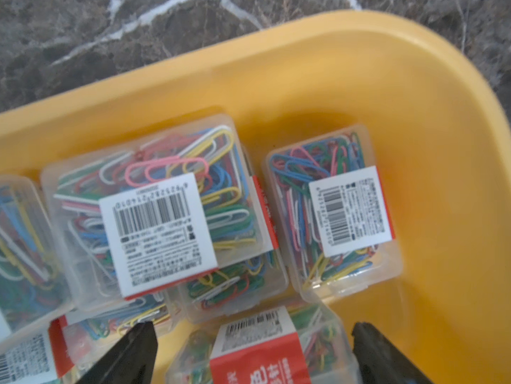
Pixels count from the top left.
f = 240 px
Operator: How far above or below the gripper's pointing line does the storage box seen at [467, 207] sit in the in-hand camera?
Options: up by 5 centimeters | down by 5 centimeters
Robot: up by 5 centimeters
Operator: fingers to the red-labelled clip box seen at [265, 365] how far
Options: 3 centimeters | 6 centimeters
Robot: 3 centimeters
Operator: you're the gripper. is the paper clips seen at [166, 222] less than 2.5 centimeters from your fingertips?
Options: No | Yes
Robot: No
Operator: The storage box seen at [467, 207] sits on which side of the fingers, left or right?
Options: left | right
Robot: right
